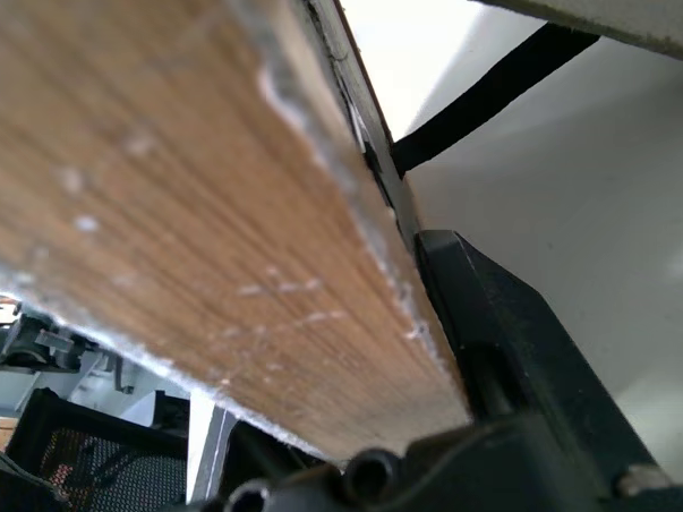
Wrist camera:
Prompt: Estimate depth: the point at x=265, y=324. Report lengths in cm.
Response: around 6.6 cm

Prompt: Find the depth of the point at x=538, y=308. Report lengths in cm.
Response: around 6.7 cm

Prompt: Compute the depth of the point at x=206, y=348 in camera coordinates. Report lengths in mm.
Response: around 67 mm

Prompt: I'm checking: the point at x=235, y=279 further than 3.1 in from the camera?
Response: no

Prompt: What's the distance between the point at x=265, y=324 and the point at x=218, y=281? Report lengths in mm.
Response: around 10 mm

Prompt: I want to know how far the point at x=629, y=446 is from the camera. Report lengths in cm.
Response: around 6.2 cm

